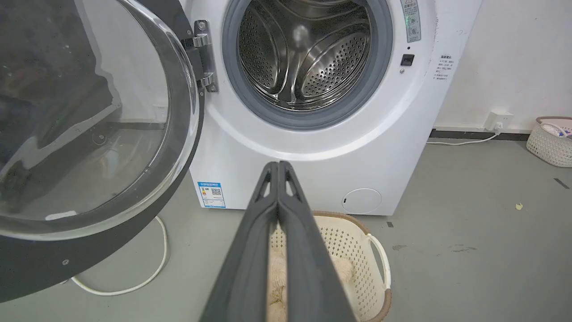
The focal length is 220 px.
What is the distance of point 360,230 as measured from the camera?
0.493 metres

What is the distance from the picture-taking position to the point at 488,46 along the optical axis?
2.758 feet

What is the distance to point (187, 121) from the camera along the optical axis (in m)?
0.329

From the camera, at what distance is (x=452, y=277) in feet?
1.782

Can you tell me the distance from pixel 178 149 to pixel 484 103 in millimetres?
1289

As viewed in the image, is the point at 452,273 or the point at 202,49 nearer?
the point at 202,49

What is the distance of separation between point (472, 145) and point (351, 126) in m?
0.920

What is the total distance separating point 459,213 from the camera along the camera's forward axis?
707 millimetres

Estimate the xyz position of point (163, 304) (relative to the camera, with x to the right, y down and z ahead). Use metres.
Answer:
(-0.278, 0.344, 0.492)

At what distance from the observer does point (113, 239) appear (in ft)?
1.083

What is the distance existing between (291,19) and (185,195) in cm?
68.4

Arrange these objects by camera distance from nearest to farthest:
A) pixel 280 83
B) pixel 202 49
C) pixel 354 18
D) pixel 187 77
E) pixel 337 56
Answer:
pixel 187 77, pixel 202 49, pixel 354 18, pixel 337 56, pixel 280 83

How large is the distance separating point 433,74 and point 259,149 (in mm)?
407

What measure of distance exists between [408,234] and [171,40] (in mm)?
745

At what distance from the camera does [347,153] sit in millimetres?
538

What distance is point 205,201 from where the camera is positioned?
2.199 feet

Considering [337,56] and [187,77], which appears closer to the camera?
[187,77]

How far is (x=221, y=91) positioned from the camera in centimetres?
48.7

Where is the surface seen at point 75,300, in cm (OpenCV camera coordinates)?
(-50.0, 34.8, 49.4)

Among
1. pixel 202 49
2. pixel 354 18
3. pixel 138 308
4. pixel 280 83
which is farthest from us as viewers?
pixel 280 83

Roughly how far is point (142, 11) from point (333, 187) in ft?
1.752

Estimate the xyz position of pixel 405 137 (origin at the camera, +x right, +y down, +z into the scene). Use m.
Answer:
(0.280, -0.043, 0.503)

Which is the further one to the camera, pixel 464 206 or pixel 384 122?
pixel 464 206
